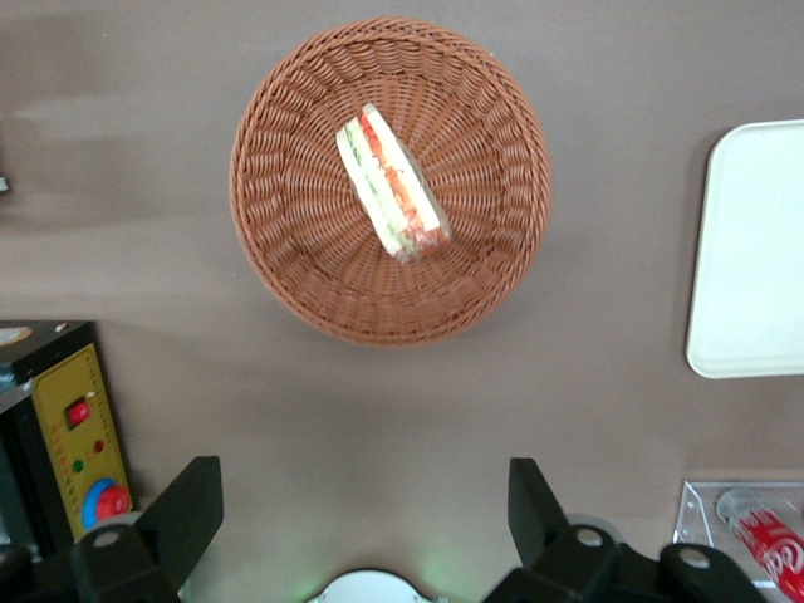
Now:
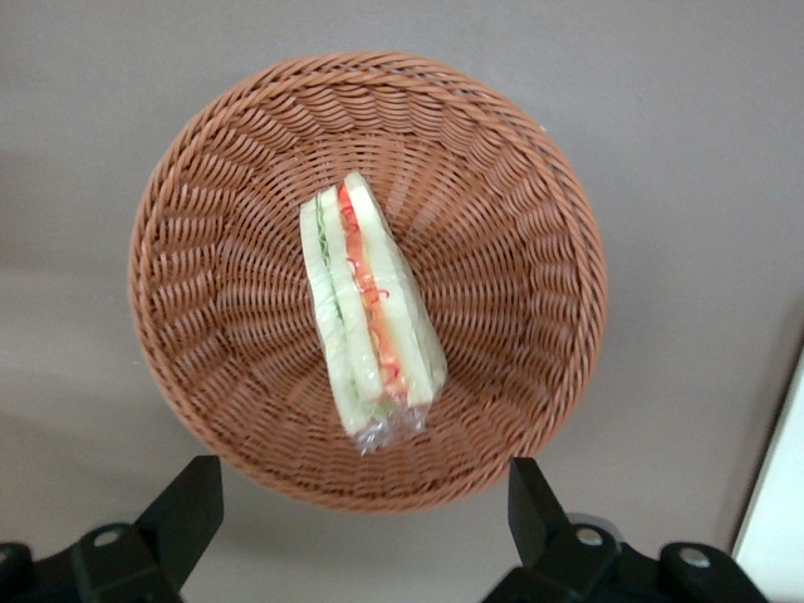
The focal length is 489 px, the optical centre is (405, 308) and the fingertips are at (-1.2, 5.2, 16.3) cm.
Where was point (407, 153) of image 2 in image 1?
[401, 87]
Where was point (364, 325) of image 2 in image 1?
[390, 192]
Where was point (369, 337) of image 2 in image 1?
[395, 198]
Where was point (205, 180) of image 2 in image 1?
[270, 126]
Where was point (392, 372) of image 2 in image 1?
[412, 213]
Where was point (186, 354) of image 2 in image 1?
[273, 252]
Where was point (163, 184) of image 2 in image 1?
[247, 130]
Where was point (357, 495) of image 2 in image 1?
[403, 333]
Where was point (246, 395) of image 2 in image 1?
[316, 280]
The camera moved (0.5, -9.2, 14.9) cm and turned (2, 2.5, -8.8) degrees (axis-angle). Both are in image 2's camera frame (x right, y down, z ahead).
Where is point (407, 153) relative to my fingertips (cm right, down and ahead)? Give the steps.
Match in image 1: (401, 87)
Lens distortion: too large to triangulate
Depth ≈ 31.0 cm
Right of the camera = (x - centre x) · depth / focal length = (407 - 405) · 31.0 / 489 = 0.1 cm
Down from the camera = (y - centre y) · depth / focal length = (153 - 308) · 31.0 / 489 = -9.8 cm
Offset = (right, down, depth) - fingertips = (0.1, -9.8, 31.0) - (-1.2, 5.2, 16.3) = (1.3, -15.0, 14.7) cm
Is that point where the fingertips would close? no
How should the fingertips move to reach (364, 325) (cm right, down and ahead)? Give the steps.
Match in image 1: (390, 192)
Lens distortion: small
Without the rotation = (390, 192) rotated by (-2, -2.5, 8.8) degrees = (385, 207)
Parallax in y = 207 - 325 = -118 px
Pixels from centre = 207 - 308 = -101 px
Depth = (focal length · move down - pixels from centre · move ahead) / parallax = (489 · (-9.2) - (-101) · 14.9) / (-118) = (-4498.8 - (-1504.9)) / (-118) = -2993.9 / (-118) = 25.4 cm
Right of the camera = (x - centre x) · depth / focal length = (364 - 405) · 25.4 / 489 = -2.1 cm
Down from the camera = (y - centre y) · depth / focal length = (325 - 308) · 25.4 / 489 = 0.9 cm
Offset = (right, down, depth) - fingertips = (-2.1, 0.9, 25.4) - (-1.2, 5.2, 16.3) = (-0.9, -4.3, 9.1) cm
Is that point where the fingertips would close? no
